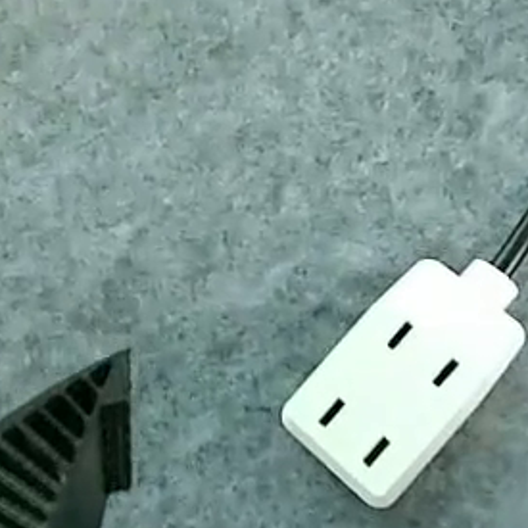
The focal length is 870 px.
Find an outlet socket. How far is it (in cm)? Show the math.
Location: (402, 381)
Endpoints: (327, 467), (498, 272)
Span in pixels = sqrt((498 - 327)**2 + (467 - 272)**2) = 259 px
True span ~ 5.6 cm
Depth = focal length * true span / span in pixels = 870 * 5.6 / 259 = 18.8 cm
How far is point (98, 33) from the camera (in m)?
0.239
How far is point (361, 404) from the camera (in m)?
0.180
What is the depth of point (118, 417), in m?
0.122
